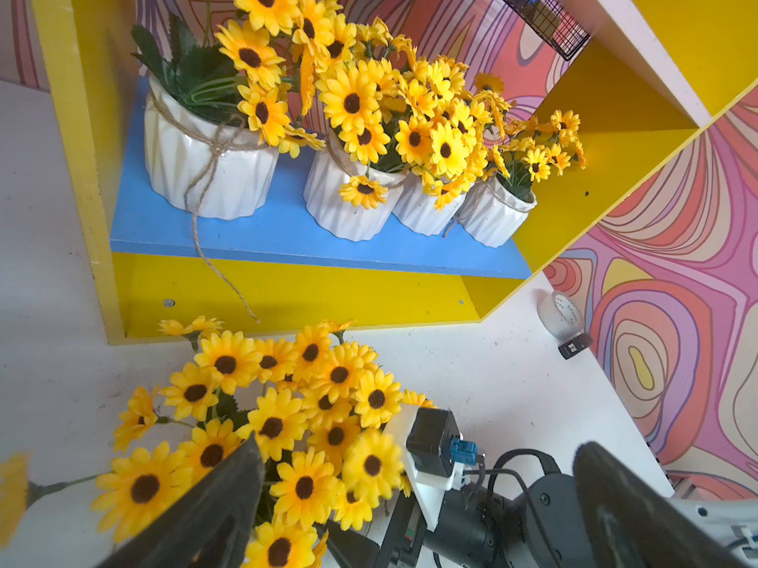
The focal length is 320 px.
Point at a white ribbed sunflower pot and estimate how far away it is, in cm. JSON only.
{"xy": [494, 211], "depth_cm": 43.4}
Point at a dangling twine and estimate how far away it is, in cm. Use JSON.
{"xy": [219, 146], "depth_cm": 21.9}
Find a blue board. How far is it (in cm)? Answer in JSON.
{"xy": [279, 237], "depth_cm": 28.6}
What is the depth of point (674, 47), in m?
0.368
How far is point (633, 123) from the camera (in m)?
0.394
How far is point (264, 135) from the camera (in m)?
0.201
